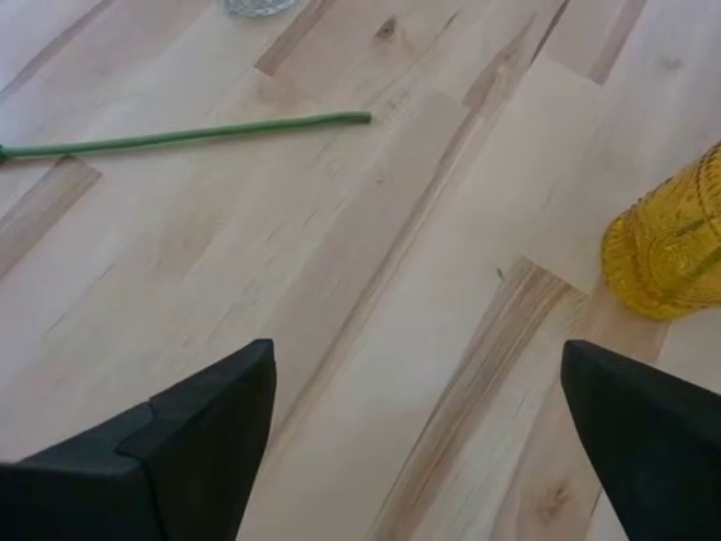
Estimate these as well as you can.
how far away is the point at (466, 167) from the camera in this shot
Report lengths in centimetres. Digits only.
26.2
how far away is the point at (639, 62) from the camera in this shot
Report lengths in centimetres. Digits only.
29.6
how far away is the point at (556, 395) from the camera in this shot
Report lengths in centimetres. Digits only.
22.6
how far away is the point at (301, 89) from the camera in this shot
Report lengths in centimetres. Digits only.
27.0
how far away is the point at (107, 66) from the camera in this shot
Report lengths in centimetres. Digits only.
26.6
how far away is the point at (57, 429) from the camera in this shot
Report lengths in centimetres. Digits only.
20.7
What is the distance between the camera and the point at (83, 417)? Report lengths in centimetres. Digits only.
20.9
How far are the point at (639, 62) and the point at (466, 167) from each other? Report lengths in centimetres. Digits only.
14.2
